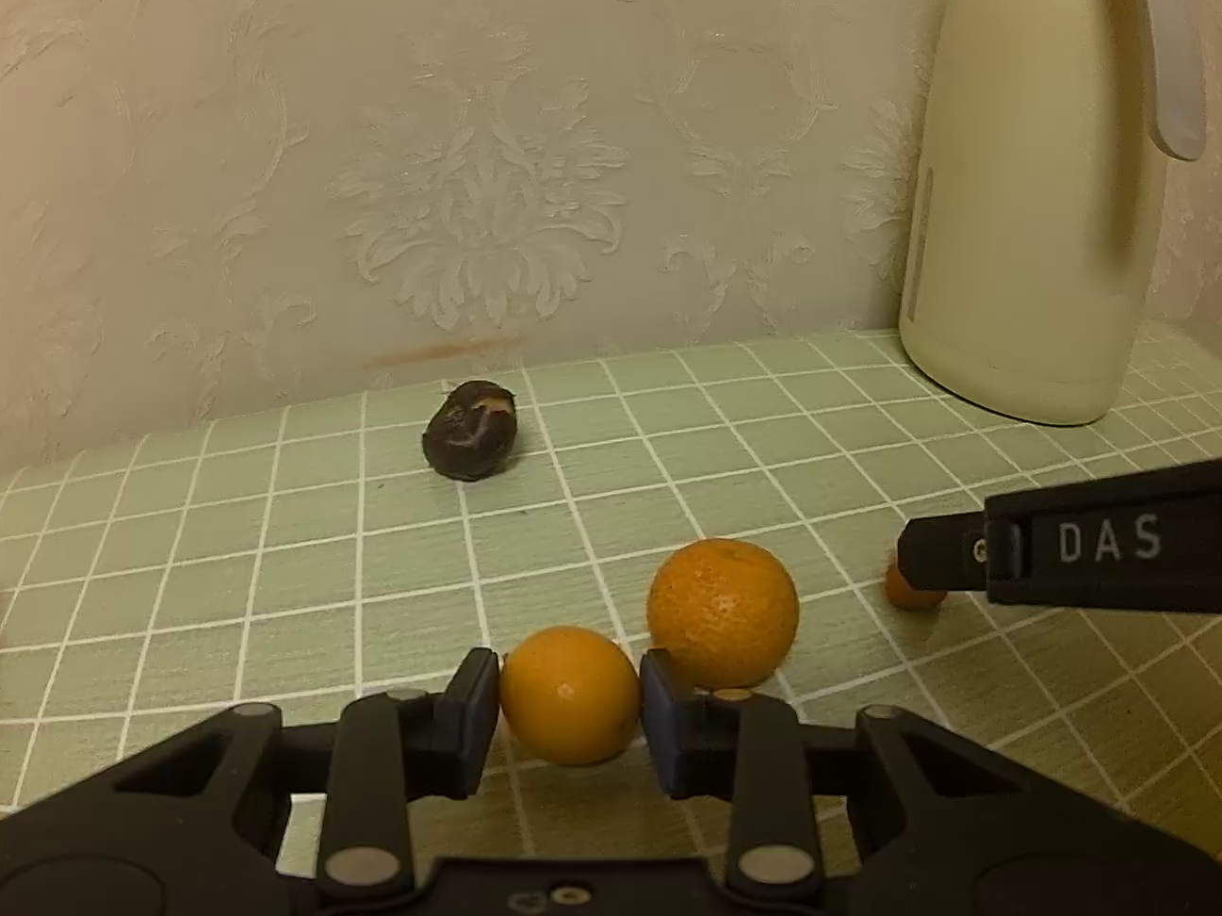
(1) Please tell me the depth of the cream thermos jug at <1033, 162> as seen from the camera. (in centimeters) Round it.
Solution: Roughly 22 cm
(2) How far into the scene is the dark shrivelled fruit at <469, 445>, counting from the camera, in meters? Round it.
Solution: Roughly 0.25 m
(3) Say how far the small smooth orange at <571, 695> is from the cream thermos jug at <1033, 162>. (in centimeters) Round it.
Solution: Roughly 28 cm
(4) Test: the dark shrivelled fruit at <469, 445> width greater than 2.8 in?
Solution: No
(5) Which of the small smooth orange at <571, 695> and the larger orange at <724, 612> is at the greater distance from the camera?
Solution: The larger orange
